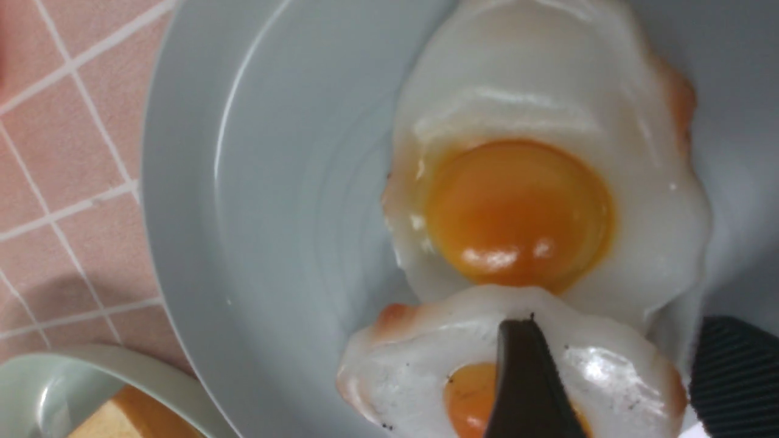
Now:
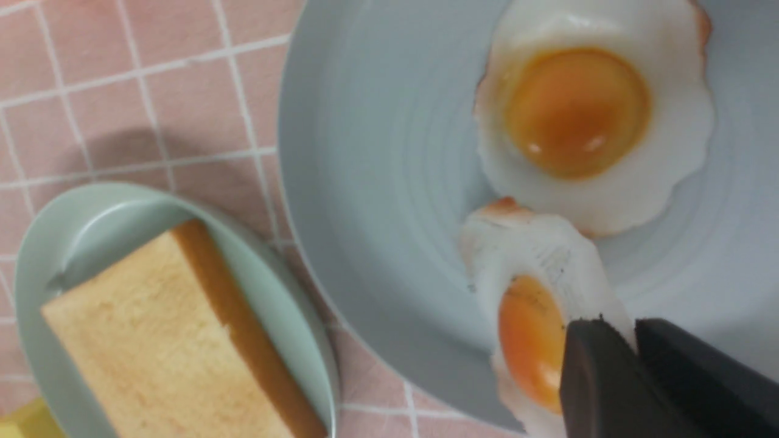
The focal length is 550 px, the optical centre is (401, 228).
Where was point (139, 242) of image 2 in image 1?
[98, 394]
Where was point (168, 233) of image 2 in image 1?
[110, 402]
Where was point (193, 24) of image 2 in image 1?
[86, 161]
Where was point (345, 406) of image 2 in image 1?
out of view
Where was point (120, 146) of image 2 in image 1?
[55, 296]
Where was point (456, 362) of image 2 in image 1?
out of view
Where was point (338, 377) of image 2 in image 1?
out of view
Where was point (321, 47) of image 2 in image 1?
[215, 176]
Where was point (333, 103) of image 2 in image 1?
[249, 233]
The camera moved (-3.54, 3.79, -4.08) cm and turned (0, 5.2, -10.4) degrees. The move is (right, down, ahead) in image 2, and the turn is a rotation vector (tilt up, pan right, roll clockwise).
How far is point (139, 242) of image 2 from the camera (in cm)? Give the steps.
In image 1: (98, 394)
Lens distortion: small
With the camera's turn undone = (98, 394) rotated by (0, -5.2, 10.4) degrees = (2, 338)
Parallax in x = 2 - 139 = -137 px
Pixels from centre = 2 - 401 = -399 px
Depth = (focal length × move right - pixels from centre × move ahead) / parallax = (550 × (-3.54) - (-399) × (-4.08)) / (-137) = (-1947 - 1627.92) / (-137) = -3574.92 / (-137) = 26.1 cm
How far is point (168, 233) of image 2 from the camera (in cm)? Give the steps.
In image 1: (110, 402)
Lens distortion: small
With the camera's turn undone = (110, 402) rotated by (0, -5.2, 10.4) degrees = (14, 349)
Parallax in x = 14 - 168 = -154 px
Pixels from centre = 14 - 401 = -387 px
Depth = (focal length × move right - pixels from centre × move ahead) / parallax = (550 × (-3.54) - (-387) × (-4.08)) / (-154) = (-1947 - 1578.96) / (-154) = -3525.96 / (-154) = 22.9 cm
